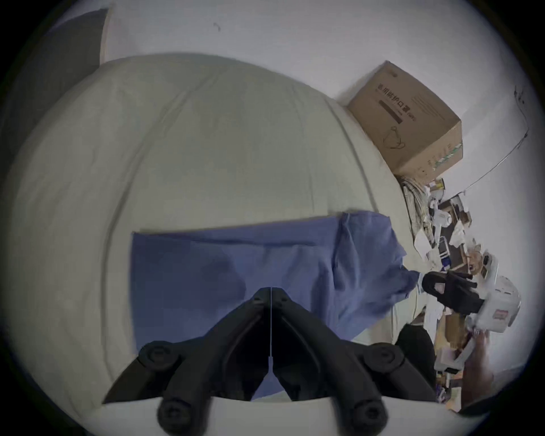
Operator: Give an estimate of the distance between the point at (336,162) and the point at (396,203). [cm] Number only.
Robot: 33.6
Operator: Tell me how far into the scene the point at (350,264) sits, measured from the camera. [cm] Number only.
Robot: 22.3
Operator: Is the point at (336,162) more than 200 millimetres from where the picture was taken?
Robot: yes
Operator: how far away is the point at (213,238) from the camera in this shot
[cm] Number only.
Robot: 16.4
